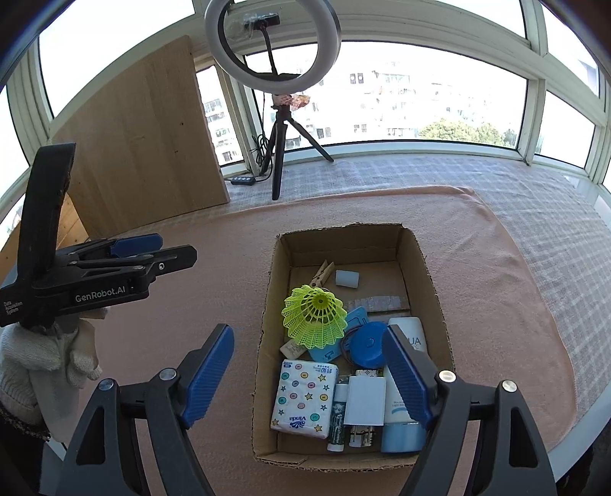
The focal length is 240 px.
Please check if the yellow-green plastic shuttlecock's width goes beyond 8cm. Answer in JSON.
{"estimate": false}

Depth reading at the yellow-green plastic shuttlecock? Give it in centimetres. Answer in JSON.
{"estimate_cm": 23.2}

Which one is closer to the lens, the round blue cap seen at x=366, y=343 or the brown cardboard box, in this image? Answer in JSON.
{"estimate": "round blue cap"}

